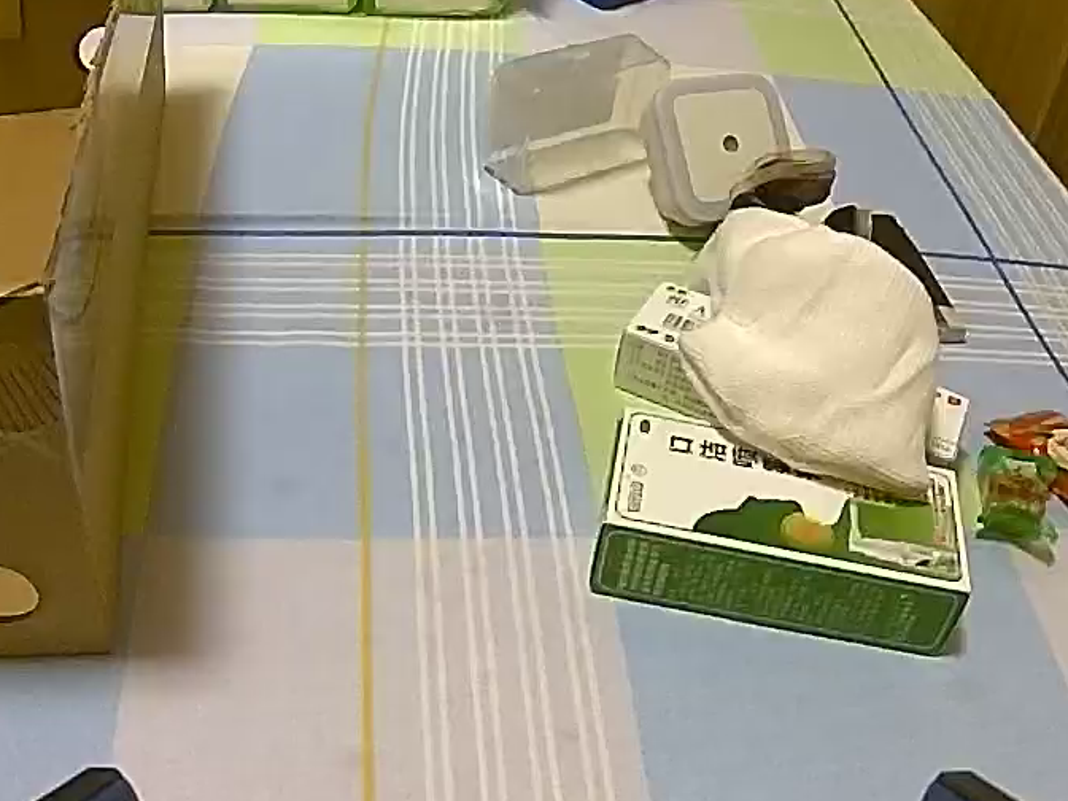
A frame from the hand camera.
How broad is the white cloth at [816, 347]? Something like 7.6 cm.
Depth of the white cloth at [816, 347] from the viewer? It's 36.6 cm away.
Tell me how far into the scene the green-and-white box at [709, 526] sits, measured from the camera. Roughly 35.2 cm from the viewpoint.
